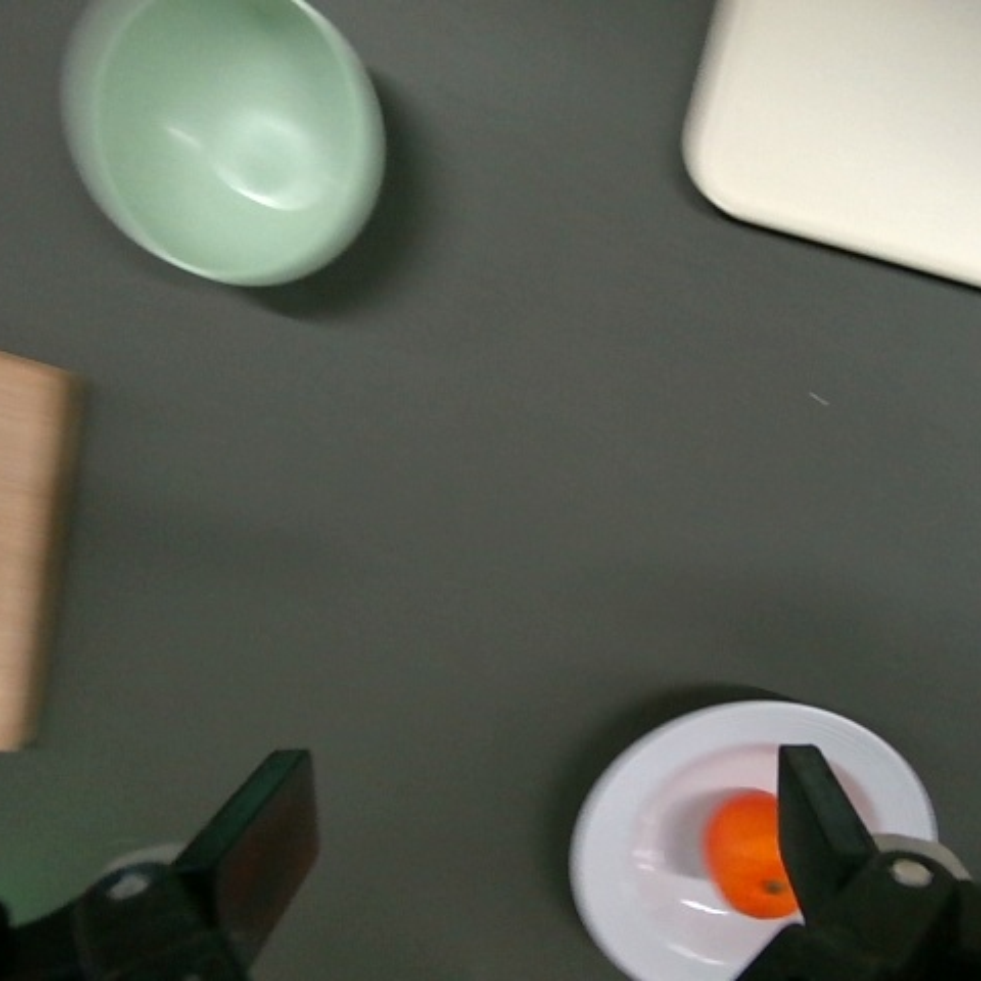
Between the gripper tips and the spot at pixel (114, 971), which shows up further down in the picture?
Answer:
the spot at pixel (114, 971)
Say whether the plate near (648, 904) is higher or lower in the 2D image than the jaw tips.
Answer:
lower
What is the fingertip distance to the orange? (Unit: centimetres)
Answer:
34.5
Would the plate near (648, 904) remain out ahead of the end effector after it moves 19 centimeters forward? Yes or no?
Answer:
yes
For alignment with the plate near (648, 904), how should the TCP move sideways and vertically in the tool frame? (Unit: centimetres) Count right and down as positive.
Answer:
(4.1, 22.1)
